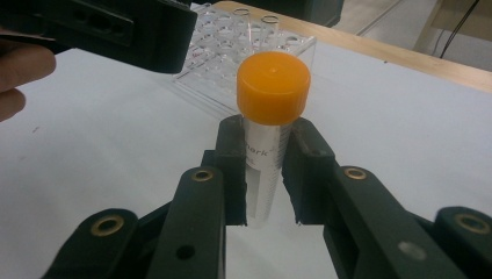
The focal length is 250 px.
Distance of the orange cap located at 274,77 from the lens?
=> about 60 mm
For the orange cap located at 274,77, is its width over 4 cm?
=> no
